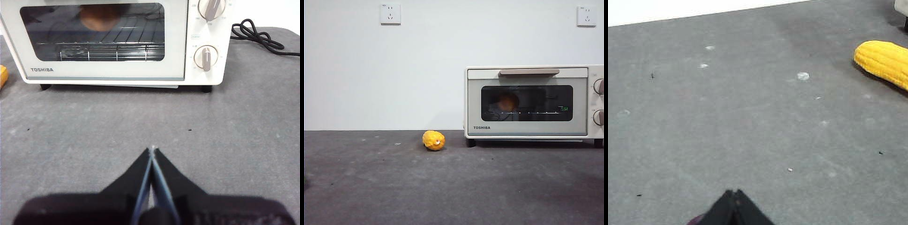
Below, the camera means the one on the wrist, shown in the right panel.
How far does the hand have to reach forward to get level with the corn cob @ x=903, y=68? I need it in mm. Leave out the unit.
277
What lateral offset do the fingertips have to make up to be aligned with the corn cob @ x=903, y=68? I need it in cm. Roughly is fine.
right by 19
